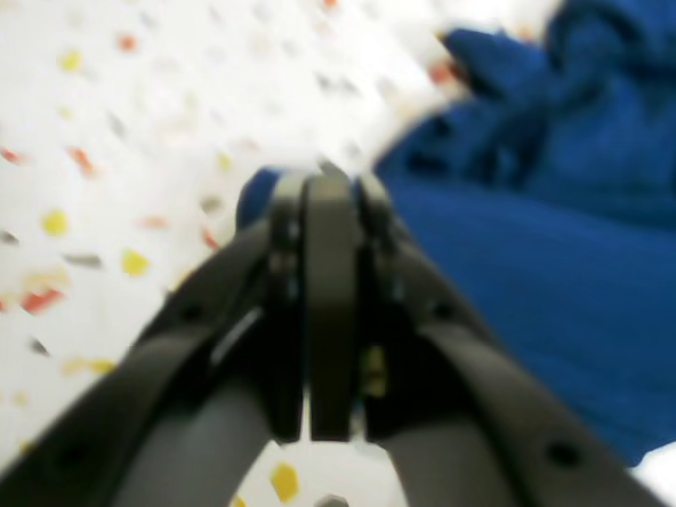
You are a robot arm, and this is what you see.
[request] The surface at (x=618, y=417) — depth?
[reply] 23.4cm
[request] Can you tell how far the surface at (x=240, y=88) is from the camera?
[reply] 26.7cm
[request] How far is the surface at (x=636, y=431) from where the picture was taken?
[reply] 23.5cm
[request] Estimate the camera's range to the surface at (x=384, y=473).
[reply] 25.0cm
